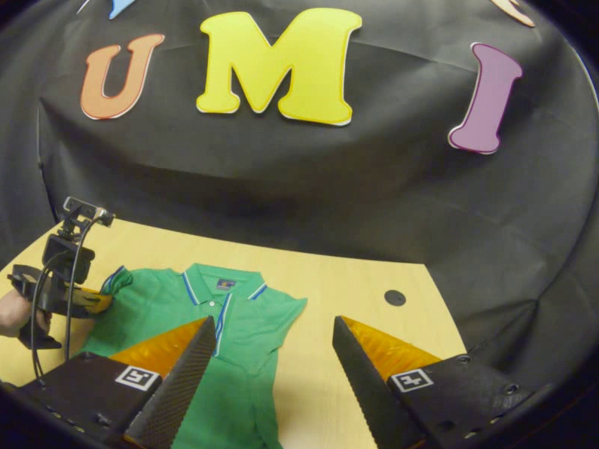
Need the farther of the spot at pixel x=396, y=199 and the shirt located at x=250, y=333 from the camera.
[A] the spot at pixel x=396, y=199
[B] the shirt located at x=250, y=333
A
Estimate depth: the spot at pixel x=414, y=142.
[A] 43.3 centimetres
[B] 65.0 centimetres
A
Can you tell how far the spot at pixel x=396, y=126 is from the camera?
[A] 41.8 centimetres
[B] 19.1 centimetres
A
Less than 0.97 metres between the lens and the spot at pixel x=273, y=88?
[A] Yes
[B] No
A
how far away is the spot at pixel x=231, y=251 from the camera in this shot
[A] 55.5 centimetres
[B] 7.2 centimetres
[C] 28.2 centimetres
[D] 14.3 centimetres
A
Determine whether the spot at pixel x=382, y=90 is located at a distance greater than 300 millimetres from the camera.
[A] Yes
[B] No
A
